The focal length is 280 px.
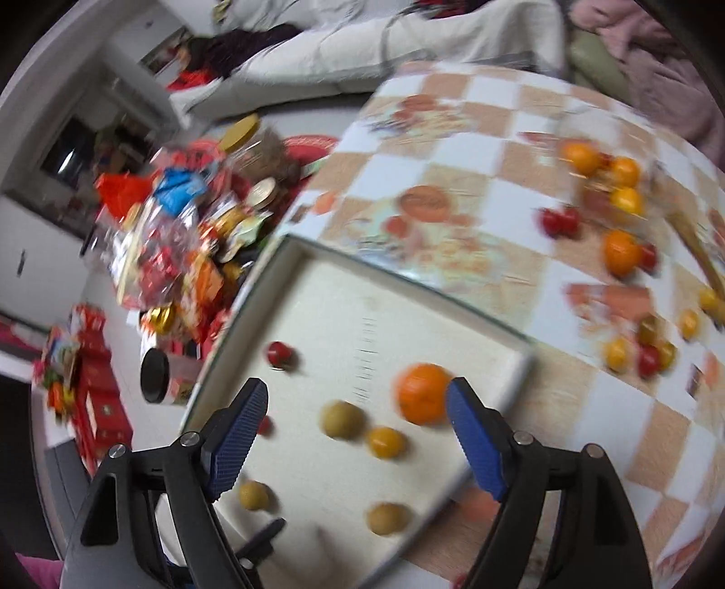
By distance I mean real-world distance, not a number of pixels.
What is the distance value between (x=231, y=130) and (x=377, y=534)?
0.727 metres

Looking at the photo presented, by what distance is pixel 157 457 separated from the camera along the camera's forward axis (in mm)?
62

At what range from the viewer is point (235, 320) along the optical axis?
0.743ft

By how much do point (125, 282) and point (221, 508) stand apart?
0.583m

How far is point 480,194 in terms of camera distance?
21.1 centimetres

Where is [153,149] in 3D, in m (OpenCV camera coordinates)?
(-3.161, -2.503, 2.957)

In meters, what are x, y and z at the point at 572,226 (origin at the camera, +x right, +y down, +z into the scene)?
(0.166, -0.064, 0.159)

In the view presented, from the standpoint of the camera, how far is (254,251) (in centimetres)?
44.0

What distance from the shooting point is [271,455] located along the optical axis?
0.207m

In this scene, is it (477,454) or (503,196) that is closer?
(477,454)

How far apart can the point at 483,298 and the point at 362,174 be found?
177 mm

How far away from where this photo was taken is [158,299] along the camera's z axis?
1.607ft

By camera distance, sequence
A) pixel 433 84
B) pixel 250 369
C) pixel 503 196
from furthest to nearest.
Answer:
1. pixel 433 84
2. pixel 250 369
3. pixel 503 196

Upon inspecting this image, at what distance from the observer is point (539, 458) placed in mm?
61

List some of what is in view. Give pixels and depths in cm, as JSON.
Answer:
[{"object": "counter", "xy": [476, 150], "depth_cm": 22.6}, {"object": "orange", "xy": [421, 393], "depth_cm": 15.1}, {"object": "tray", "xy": [498, 338], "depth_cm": 16.5}]

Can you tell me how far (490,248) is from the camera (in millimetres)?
194

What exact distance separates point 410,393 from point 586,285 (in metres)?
0.156
